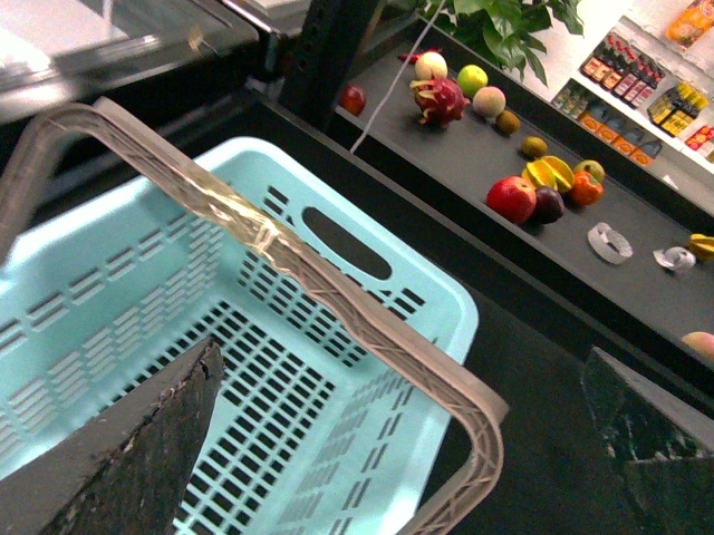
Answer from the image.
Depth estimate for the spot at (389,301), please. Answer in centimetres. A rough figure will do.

about 46 centimetres

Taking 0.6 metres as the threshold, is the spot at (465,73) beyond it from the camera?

yes

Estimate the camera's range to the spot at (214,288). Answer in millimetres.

about 531 millimetres

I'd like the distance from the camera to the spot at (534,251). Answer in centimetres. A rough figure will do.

about 80 centimetres

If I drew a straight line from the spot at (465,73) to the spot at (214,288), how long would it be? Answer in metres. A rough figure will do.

about 1.01 metres

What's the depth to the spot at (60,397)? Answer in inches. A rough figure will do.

about 14 inches

